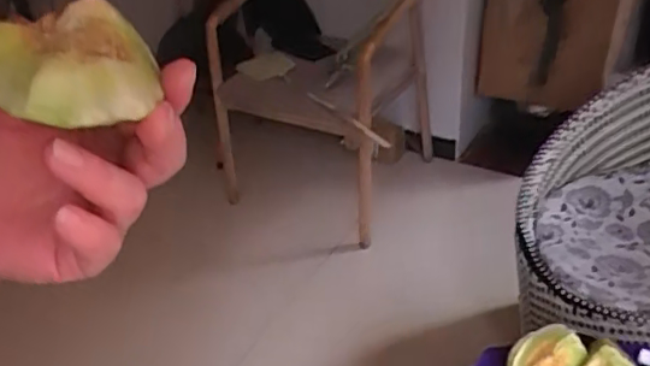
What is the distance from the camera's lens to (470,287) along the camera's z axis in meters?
1.818

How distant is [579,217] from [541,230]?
4.29 inches

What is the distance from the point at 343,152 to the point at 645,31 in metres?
1.379

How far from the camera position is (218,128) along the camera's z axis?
1.925 meters

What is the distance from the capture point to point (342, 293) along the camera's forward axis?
191.4 centimetres

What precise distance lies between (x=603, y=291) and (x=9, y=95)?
4.014 feet

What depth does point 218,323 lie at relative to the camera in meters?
2.004

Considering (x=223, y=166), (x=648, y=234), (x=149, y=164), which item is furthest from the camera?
(x=223, y=166)

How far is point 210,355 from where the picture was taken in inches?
76.44

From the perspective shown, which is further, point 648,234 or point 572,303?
point 648,234

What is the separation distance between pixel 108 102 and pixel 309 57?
1.549 m

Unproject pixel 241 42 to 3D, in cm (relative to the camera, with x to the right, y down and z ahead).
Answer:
(-23.6, -39.3, 189.4)

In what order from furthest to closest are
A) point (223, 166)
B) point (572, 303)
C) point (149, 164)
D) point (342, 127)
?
point (223, 166) > point (342, 127) > point (572, 303) > point (149, 164)

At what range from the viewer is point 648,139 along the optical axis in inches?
59.07

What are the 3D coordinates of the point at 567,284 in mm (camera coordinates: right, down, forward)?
(453, 191, 1282)

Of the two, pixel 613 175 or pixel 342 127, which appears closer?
pixel 613 175

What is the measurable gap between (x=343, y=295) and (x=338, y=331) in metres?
0.108

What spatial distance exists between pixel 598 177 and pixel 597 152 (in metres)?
0.055

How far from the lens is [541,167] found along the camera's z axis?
149.0cm

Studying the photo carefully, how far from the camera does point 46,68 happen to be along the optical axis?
0.239m

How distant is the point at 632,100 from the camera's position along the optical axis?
4.862 feet

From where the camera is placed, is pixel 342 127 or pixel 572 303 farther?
pixel 342 127

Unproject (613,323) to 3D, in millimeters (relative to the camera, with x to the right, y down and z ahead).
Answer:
(500, 244, 1192)
